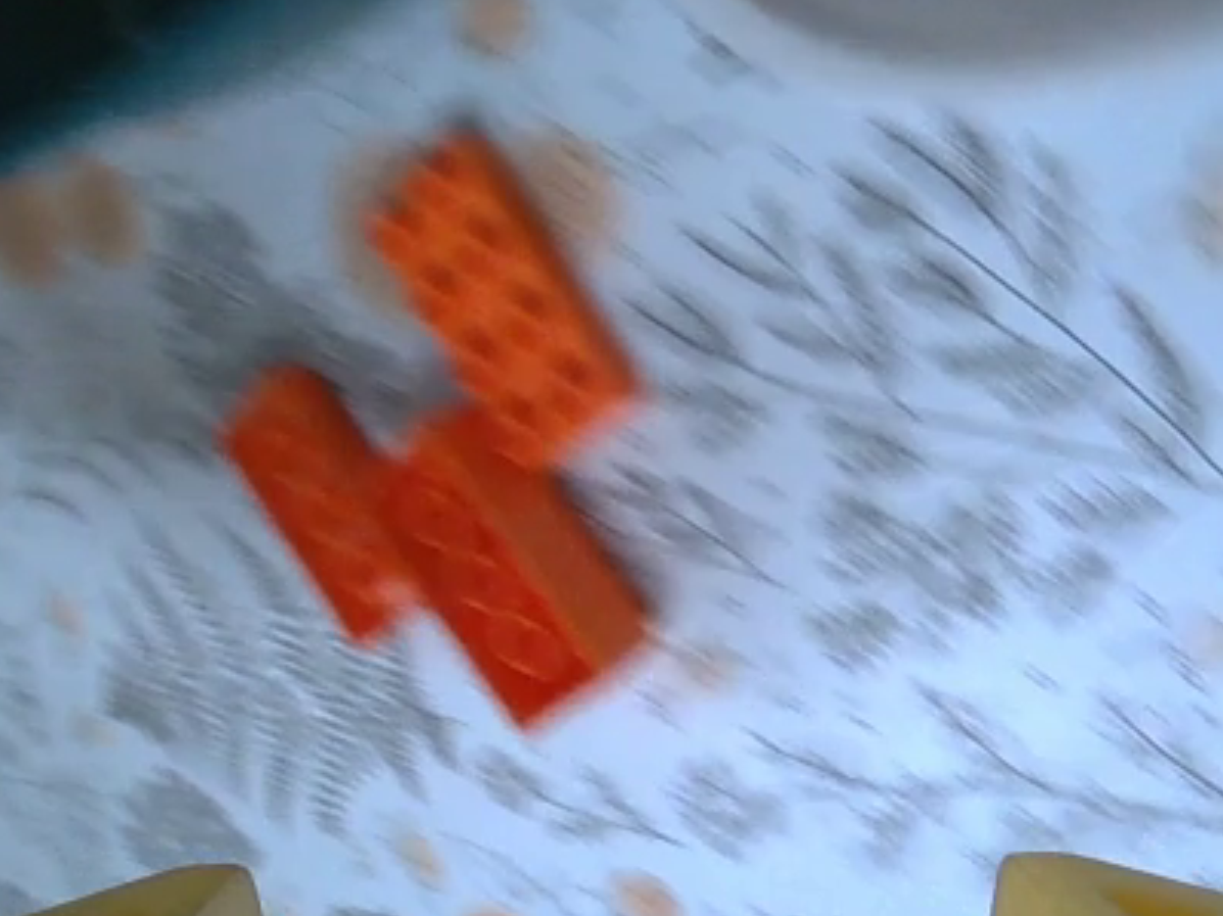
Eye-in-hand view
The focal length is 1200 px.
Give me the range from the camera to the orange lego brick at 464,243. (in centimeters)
23.2 centimeters.
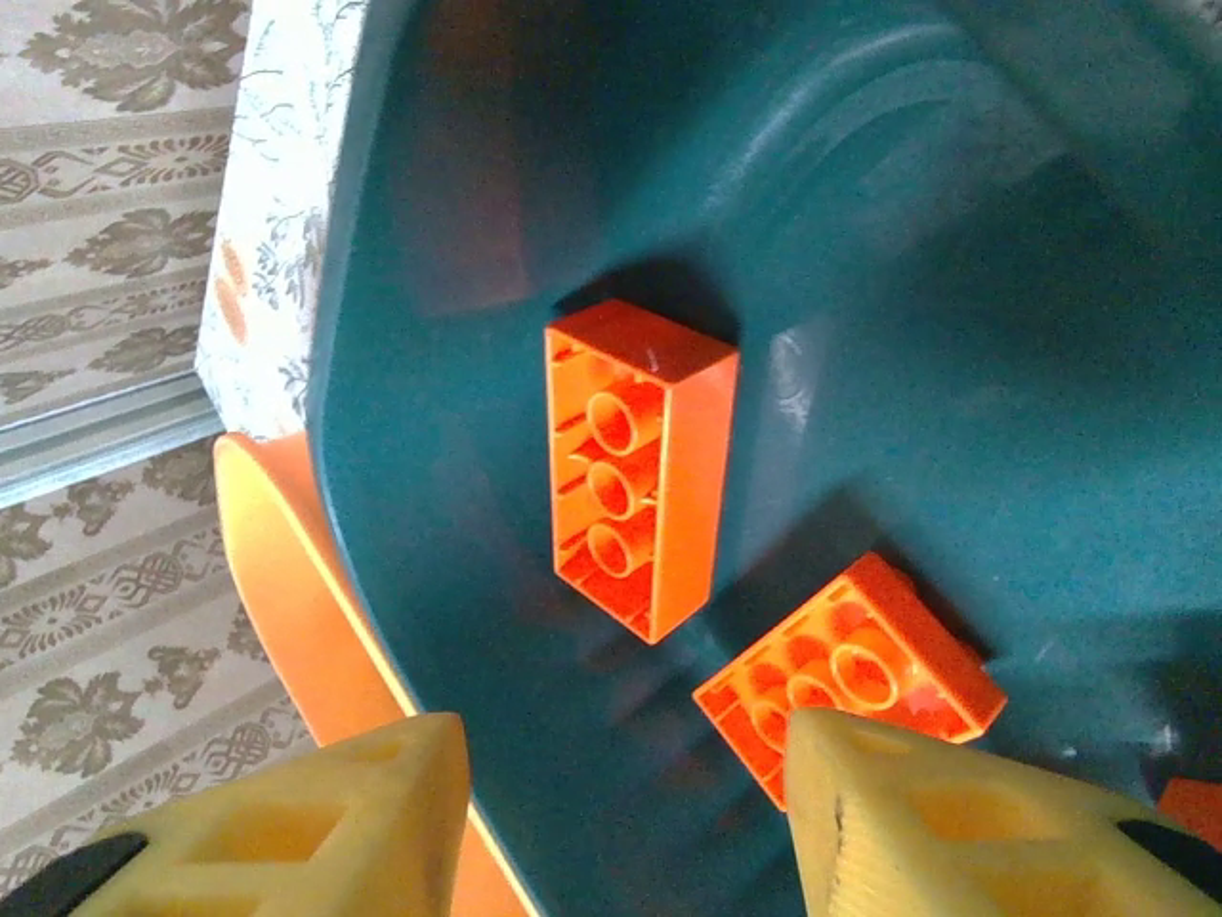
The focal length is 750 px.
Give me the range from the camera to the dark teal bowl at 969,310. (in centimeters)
10.4 centimeters.
